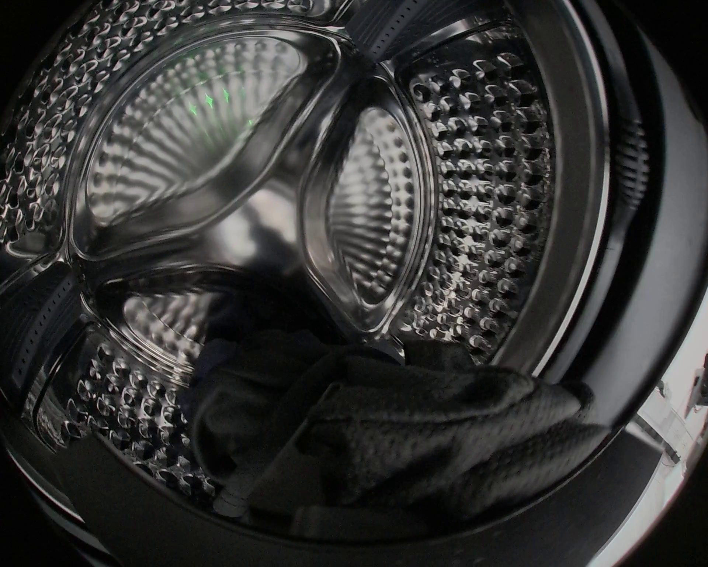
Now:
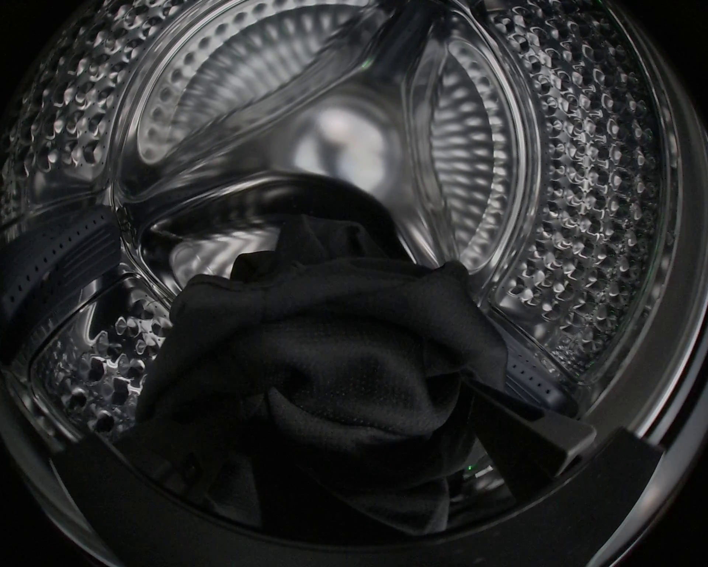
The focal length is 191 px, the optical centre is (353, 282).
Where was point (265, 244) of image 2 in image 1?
[202, 302]
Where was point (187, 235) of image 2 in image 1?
[135, 292]
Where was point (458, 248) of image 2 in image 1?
[356, 294]
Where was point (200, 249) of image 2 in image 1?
[147, 303]
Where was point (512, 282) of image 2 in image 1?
[408, 312]
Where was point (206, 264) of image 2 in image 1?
[155, 315]
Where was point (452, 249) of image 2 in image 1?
[350, 296]
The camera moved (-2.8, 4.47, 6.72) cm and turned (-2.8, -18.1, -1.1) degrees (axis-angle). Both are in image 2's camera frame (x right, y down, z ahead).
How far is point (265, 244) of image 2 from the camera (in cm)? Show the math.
Match in image 1: (202, 302)
Lens distortion: too large to triangulate
Depth: about 16.1 cm
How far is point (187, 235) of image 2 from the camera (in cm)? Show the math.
Match in image 1: (135, 292)
Lens distortion: too large to triangulate
Depth: about 14.4 cm
